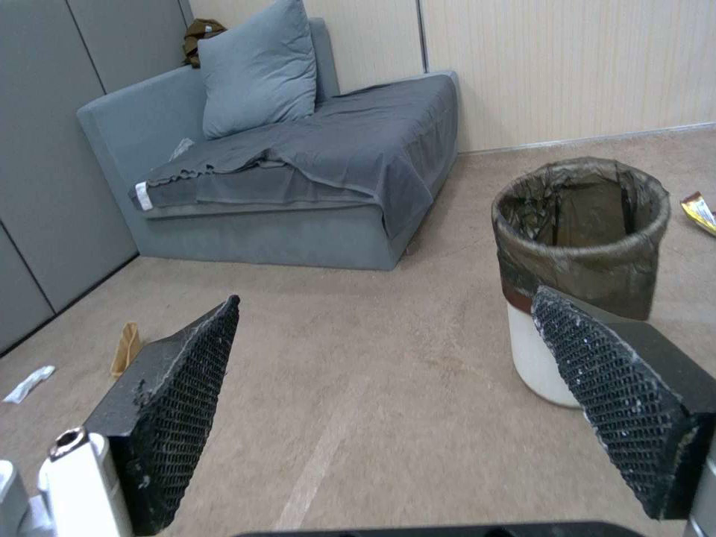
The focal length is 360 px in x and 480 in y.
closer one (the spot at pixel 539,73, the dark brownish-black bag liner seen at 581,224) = dark brownish-black bag liner seen at 581,224
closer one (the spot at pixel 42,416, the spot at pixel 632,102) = spot at pixel 42,416
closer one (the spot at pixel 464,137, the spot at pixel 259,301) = spot at pixel 259,301
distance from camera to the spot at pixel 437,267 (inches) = 41.1
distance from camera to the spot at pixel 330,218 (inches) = 44.4
